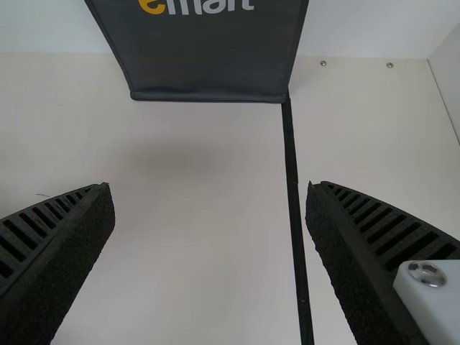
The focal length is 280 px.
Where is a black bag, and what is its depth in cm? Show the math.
Location: (189, 50)
Endpoints: (113, 51), (296, 51)
Apparent size = 296 - 113 = 183 px
Real size ≈ 28.7 cm
Distance from the camera = focal length * real size / apparent size = 280 * 28.7 / 183 = 43.9 cm
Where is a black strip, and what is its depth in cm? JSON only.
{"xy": [304, 330], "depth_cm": 37.9}
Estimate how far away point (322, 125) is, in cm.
51.9
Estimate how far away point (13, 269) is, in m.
0.07
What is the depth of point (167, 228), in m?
0.43
